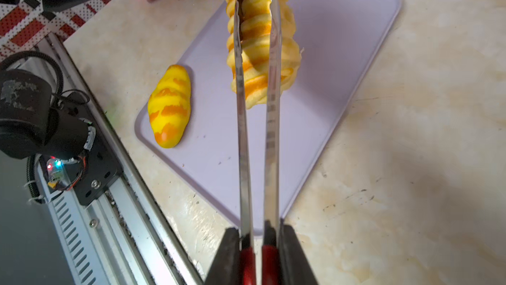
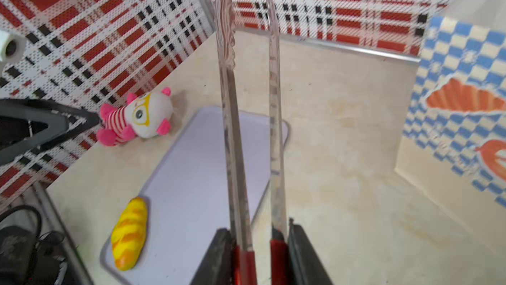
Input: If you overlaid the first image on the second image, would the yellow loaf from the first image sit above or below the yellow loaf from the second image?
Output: above
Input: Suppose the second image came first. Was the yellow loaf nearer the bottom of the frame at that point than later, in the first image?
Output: yes
